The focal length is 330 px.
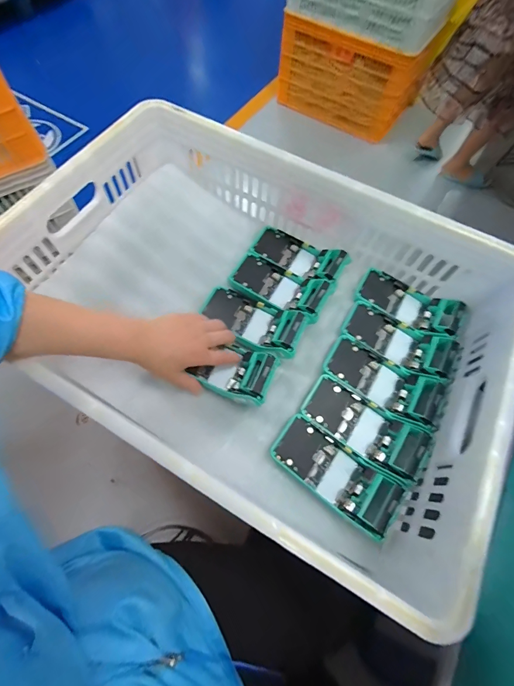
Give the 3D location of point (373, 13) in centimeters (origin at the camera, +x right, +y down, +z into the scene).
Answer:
(54.1, -153.3, 147.1)

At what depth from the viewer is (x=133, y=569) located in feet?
1.283

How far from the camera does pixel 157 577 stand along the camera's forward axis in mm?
398

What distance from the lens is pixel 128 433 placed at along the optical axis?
13.39 inches

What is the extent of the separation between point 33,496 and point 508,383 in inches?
46.20

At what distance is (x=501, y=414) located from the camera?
0.363 metres

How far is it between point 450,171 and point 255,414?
1.848 meters

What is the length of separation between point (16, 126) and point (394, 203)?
0.831 meters

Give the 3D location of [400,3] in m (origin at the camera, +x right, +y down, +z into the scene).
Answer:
(0.625, -1.482, 1.384)

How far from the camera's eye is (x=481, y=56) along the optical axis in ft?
4.175

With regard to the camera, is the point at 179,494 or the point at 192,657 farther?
the point at 179,494

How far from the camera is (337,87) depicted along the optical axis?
1.774 metres

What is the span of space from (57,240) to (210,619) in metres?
0.573

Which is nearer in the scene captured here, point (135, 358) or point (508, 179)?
point (135, 358)

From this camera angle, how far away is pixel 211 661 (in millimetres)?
371

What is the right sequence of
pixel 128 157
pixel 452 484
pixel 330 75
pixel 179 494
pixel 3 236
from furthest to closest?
pixel 330 75
pixel 179 494
pixel 128 157
pixel 3 236
pixel 452 484

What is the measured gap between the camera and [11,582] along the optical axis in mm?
213

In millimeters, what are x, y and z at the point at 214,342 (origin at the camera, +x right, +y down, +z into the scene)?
(-61, -2, 471)

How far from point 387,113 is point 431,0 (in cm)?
46.4

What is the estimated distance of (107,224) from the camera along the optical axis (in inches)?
21.63

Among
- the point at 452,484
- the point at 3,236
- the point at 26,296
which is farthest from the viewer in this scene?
the point at 3,236

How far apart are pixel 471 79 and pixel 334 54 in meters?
0.705

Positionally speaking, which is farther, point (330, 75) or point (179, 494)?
point (330, 75)
